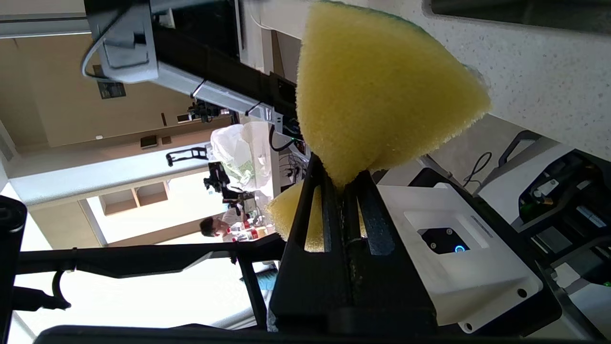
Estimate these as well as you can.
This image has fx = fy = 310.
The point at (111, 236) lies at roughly 3.77 m from the camera.
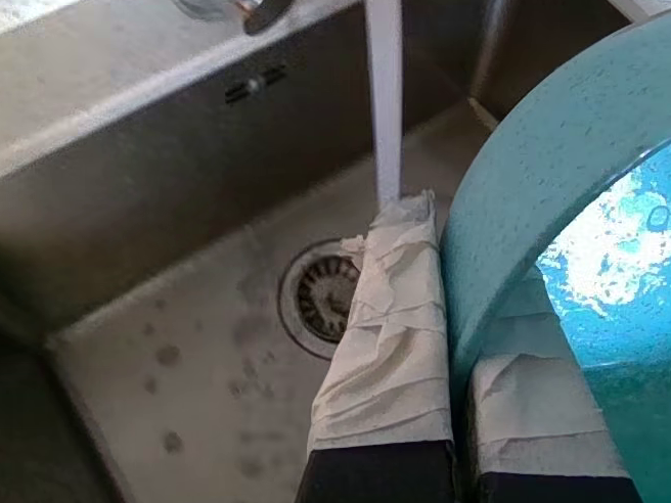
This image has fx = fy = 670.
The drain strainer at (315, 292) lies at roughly 0.61 m from the camera.
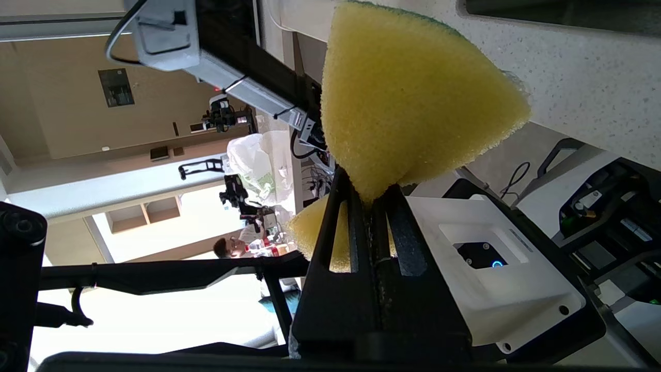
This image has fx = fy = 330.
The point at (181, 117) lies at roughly 3.12 m from the camera.
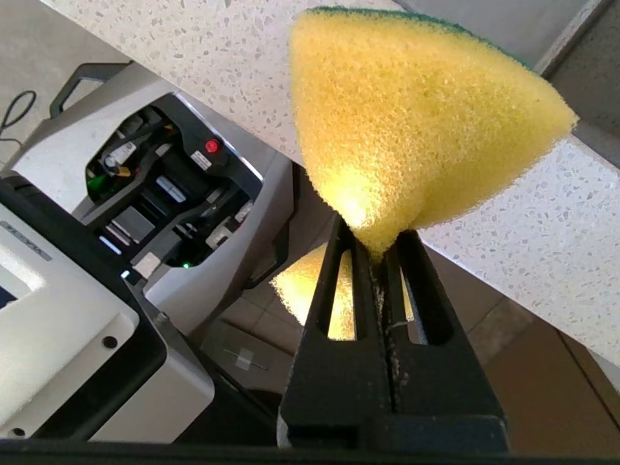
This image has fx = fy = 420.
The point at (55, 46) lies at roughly 1.09 m from the camera.
